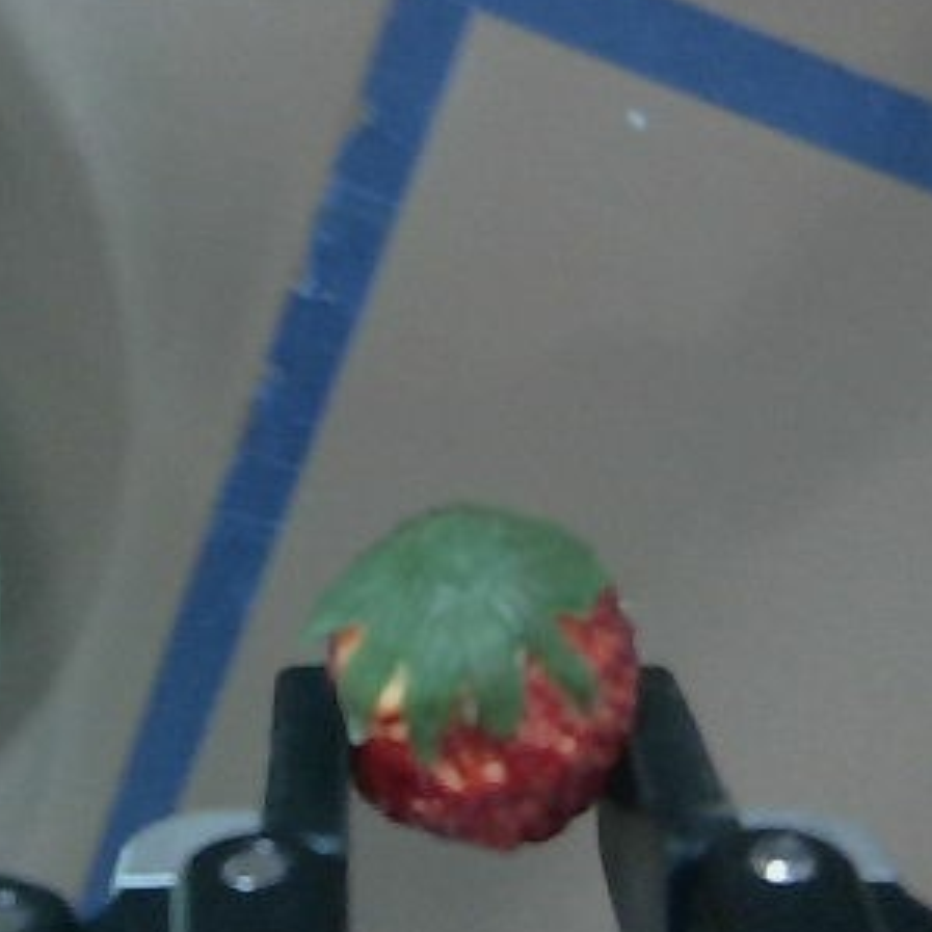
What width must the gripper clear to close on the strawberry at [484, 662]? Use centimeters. about 2.8 cm
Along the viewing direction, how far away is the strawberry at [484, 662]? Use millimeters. about 129 mm
